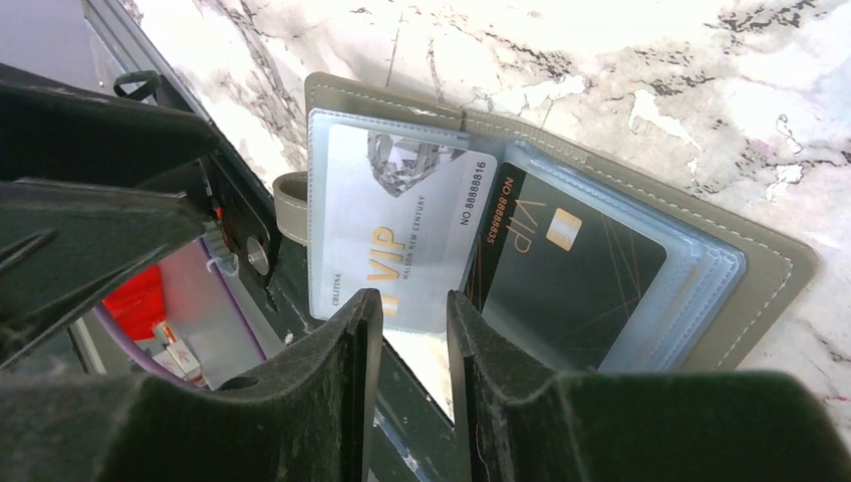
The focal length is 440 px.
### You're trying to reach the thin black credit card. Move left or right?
right

